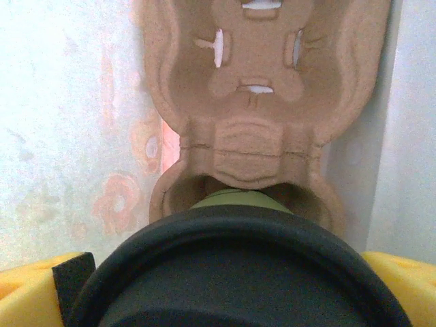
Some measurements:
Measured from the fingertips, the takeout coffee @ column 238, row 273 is 3.8 centimeters away.
